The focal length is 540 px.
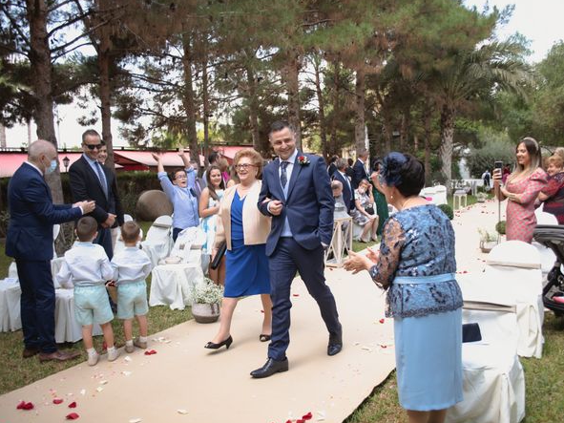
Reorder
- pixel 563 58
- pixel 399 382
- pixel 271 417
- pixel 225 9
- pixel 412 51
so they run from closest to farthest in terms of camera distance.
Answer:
1. pixel 399 382
2. pixel 271 417
3. pixel 225 9
4. pixel 412 51
5. pixel 563 58

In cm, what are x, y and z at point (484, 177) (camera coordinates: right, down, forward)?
(1166, -198, 3137)

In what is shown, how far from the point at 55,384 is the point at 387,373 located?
2.67 metres

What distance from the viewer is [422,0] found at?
64.0 feet

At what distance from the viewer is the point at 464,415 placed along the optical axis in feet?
10.9

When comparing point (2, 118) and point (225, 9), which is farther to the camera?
point (2, 118)

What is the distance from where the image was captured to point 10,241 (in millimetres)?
4735

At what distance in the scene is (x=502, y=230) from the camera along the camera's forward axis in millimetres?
12127

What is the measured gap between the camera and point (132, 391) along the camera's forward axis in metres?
4.12

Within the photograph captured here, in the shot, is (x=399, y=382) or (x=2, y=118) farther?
(x=2, y=118)

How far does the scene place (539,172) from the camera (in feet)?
17.5

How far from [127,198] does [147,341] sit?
15505mm

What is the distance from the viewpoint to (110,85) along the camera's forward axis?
18626mm

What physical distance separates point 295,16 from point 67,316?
10508 millimetres

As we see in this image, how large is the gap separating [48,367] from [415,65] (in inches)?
924

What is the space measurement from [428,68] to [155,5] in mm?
17259

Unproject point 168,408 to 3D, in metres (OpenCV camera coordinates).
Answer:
(-0.81, 1.40, 3.81)

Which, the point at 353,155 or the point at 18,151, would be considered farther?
the point at 353,155

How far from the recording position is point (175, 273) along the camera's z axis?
688cm

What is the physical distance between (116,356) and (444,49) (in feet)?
74.3

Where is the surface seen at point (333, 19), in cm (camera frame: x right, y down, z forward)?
(163, -606, 1718)

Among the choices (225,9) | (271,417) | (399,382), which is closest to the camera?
(399,382)

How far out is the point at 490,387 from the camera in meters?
3.20
